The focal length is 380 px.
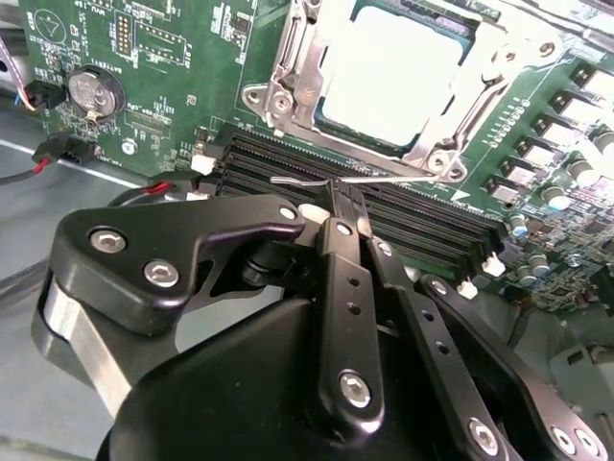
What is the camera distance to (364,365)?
6.9 centimetres

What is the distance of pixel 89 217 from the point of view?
0.076 meters

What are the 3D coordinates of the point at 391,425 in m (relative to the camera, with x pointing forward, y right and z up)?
(0.068, 0.016, -0.036)

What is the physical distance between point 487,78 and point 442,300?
82 mm

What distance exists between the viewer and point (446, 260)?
0.656 feet

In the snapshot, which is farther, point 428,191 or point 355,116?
point 428,191

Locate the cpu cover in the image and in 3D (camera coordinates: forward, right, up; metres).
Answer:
(288, 73), at (0.143, -0.007, 0.059)

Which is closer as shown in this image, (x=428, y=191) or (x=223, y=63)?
(x=223, y=63)

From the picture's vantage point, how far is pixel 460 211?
17.9cm

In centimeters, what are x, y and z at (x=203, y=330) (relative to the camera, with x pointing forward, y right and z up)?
(15.8, -4.3, -4.3)

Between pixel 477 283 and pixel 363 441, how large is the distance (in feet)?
0.483

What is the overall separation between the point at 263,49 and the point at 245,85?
1.7cm

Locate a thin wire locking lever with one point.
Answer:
(297,181)

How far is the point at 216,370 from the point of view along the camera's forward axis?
0.208 feet

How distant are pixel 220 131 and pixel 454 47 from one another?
0.316 ft

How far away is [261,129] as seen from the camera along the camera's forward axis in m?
0.167

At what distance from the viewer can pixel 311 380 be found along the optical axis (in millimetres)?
66

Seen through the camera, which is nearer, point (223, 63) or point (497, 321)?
point (223, 63)

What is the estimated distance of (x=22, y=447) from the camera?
0.110m
